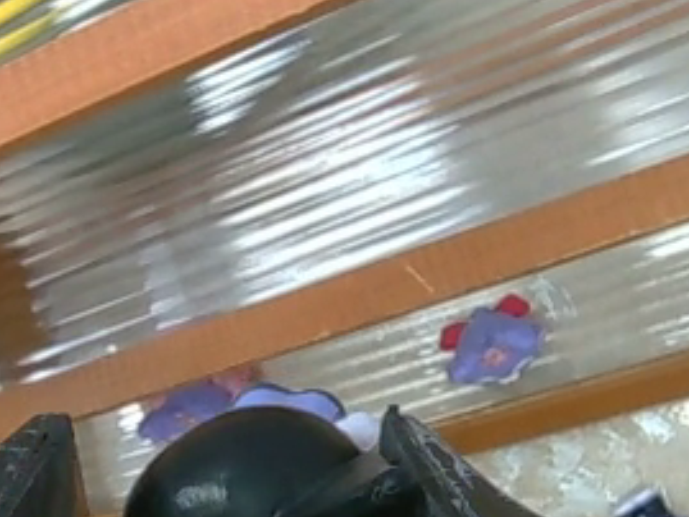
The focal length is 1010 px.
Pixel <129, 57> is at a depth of 9 in.
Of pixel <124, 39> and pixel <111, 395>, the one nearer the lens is pixel <124, 39>.
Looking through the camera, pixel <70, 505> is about 5 in away.
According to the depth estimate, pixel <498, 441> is 18 in from the camera.
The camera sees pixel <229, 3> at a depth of 9 in.
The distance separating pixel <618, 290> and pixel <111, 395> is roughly 9 in.
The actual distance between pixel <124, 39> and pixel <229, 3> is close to 1 in.
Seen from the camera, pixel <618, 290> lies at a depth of 19 in.
